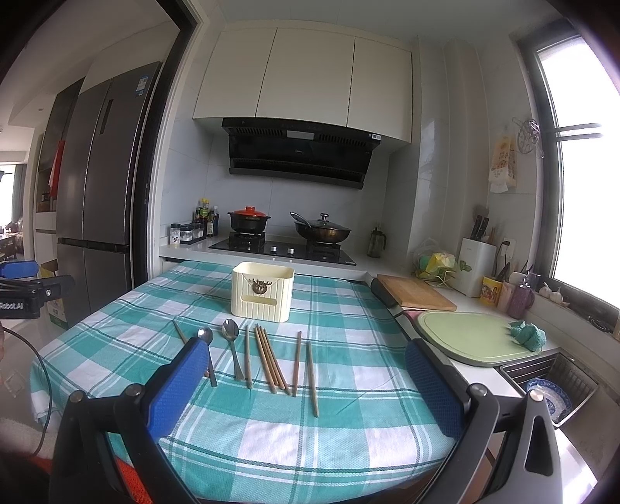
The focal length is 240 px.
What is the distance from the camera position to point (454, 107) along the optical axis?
0.916 meters

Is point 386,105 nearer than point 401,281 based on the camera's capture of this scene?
No

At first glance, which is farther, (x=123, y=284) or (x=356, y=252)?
(x=356, y=252)

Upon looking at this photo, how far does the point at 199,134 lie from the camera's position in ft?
3.957

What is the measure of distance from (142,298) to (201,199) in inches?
40.59

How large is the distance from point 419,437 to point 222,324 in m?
0.503

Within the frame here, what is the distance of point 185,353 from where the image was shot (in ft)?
0.303

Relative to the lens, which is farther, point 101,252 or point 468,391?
point 101,252

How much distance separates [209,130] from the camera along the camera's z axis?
128.1 cm

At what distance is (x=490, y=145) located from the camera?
826 millimetres

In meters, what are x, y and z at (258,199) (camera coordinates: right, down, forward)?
(-0.317, -0.463, 1.547)

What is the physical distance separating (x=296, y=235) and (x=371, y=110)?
36.96 inches

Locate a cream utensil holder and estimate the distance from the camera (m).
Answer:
(262, 297), 0.605 m

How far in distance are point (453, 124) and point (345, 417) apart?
1422 mm

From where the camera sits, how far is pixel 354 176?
1.425 meters

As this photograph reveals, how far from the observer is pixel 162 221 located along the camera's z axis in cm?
101.9

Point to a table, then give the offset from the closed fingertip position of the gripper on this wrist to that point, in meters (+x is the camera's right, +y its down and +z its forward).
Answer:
(349,434), offset (0.063, 0.210, 0.157)

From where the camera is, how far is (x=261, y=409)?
32.2 centimetres

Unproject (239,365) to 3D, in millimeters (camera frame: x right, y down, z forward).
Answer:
(-128, 187, 422)
